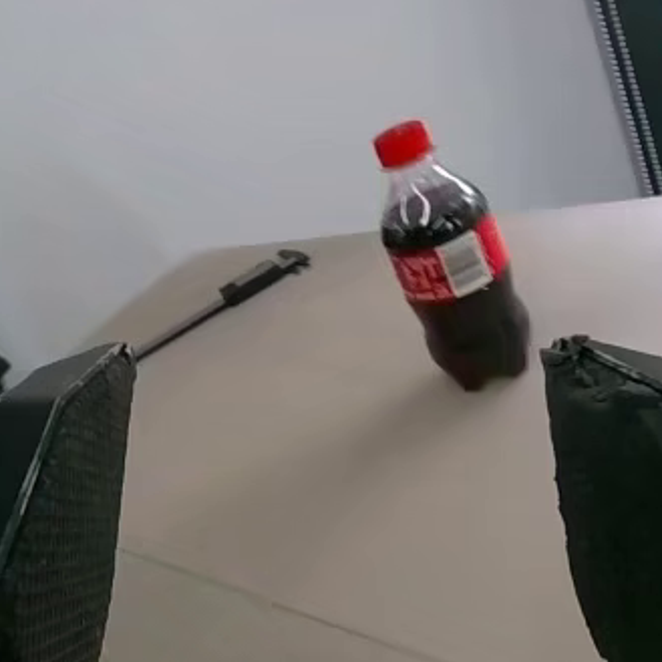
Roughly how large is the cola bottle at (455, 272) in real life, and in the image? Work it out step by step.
Physical size ≈ 14.9 cm
Opposite edges: (396, 125), (497, 377)
Size in pixels = √((497 - 396)² + (377 - 125)²) = 271 px
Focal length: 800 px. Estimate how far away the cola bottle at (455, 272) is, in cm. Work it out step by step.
Depth = focal length × physical size / size in pixels = 800 × 14.9 / 271 = 44.0 cm
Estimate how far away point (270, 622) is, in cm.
37.1
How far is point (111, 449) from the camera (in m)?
0.091
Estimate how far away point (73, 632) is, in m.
0.073
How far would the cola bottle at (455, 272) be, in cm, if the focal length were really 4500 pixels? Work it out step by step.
Depth = focal length × physical size / size in pixels = 4500 × 14.9 / 271 = 247.4 cm
